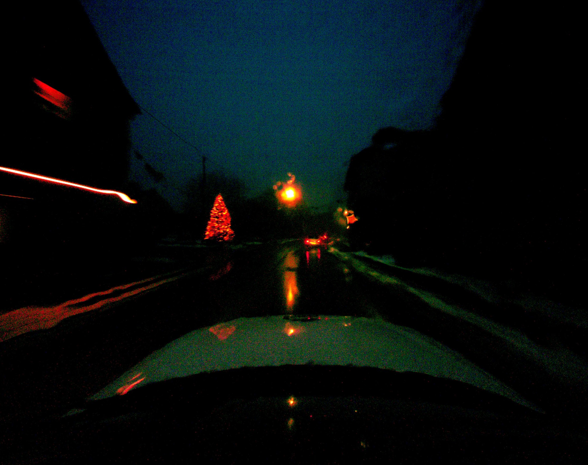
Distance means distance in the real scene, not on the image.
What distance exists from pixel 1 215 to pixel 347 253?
48.4 ft

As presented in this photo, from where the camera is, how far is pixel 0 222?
174 inches

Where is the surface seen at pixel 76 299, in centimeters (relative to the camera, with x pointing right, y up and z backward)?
(-464, -140, -461)

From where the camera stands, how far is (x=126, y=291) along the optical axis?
17.3 ft

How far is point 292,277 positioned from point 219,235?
1649 centimetres

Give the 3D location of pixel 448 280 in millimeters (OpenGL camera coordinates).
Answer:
(4263, -1373, -6246)

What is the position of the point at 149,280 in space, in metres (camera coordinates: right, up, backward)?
(-4.11, -1.34, -6.08)

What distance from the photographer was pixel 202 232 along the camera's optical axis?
2535 cm

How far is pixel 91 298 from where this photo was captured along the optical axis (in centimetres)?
469

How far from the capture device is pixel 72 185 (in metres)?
4.63

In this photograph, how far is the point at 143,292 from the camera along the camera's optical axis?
539cm

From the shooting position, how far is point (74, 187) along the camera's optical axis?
15.8ft

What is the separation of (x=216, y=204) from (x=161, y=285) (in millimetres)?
17648

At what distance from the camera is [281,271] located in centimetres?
874

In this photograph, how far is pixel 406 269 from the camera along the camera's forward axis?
8.29 metres
